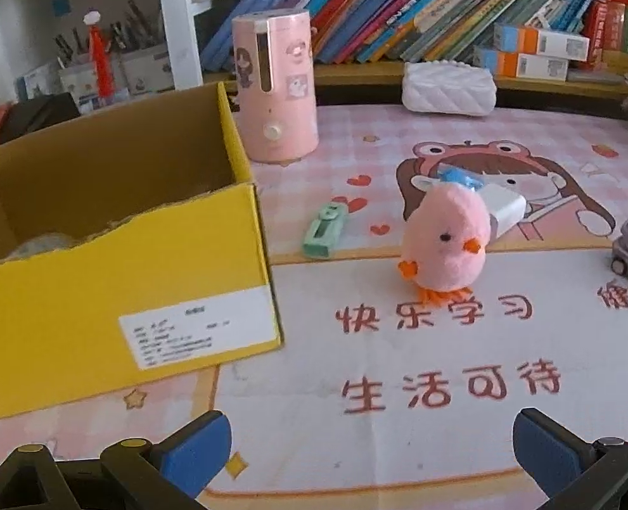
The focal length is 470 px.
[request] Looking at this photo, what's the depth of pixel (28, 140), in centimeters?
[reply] 36.1 cm
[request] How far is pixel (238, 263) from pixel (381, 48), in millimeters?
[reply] 565 mm
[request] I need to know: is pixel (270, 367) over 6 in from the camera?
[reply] yes
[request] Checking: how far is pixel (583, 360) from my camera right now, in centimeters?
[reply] 25.8 cm
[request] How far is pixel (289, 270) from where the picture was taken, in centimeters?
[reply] 35.6 cm
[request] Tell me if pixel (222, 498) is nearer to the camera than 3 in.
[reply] no
